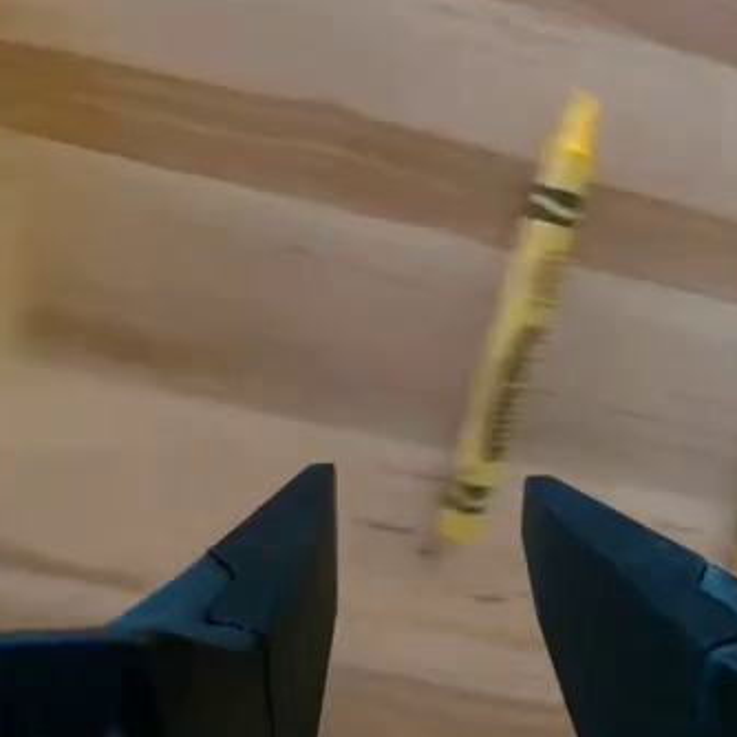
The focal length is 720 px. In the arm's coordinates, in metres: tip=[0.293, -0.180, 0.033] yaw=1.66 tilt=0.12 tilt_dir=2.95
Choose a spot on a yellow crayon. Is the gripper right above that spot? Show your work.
Yellow crayon: at (524, 321)
Spot straight below the gripper: (424, 415)
Error right in the image ~ 0.020 m
Error up in the image ~ 0.019 m
Image right, in the arm's axes = (cos(yaw), sin(yaw)) = (cos(1.66), sin(1.66)) = (-0.089, 0.996)
Image up, in the arm's axes = (-sin(yaw), cos(yaw)) = (-0.996, -0.089)
Move = error right * image right + error up * image up = 0.020 * (-0.089, 0.996) + 0.019 * (-0.996, -0.089) = (-0.021, 0.018) m
Target = tip + move = (0.293, -0.180) + (-0.021, 0.018) = (0.272, -0.162) m
Length of the move = sqrt((-0.021)**2 + 0.018**2) = 0.028 m
Lined up (within 0.02 m)? 0.028 >= 0.02, so no
